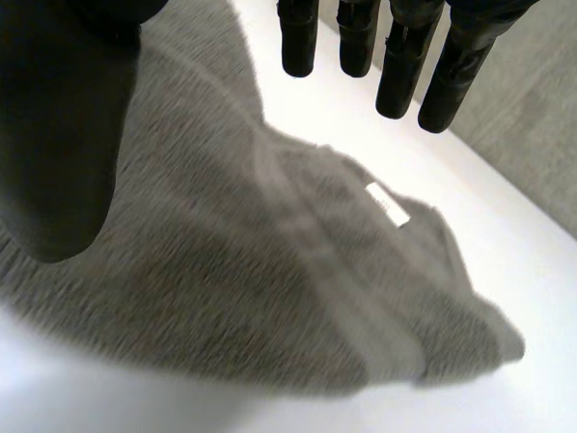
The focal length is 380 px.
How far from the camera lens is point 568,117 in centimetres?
54.8

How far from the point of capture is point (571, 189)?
1.838 ft

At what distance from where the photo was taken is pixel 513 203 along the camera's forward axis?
1.795 ft

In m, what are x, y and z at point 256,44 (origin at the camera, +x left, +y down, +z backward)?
(0.043, -0.231, -0.504)

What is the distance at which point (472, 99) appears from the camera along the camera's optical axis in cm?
63.2

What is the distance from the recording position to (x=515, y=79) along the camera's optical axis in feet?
1.920

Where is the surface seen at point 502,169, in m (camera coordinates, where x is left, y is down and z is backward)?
(-0.347, -0.077, -0.618)

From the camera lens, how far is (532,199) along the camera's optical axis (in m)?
0.595

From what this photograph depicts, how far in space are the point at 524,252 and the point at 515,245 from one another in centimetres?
1.2

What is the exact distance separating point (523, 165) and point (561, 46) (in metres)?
0.173

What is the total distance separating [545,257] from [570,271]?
0.131 feet

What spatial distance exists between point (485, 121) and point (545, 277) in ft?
0.984

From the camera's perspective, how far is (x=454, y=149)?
0.591m

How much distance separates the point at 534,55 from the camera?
0.563m

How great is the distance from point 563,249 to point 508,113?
0.740 feet

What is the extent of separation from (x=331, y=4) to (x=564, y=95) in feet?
1.569

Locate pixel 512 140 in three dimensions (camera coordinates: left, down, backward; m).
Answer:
(-0.356, -0.121, -0.603)

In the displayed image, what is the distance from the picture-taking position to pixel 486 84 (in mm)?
614
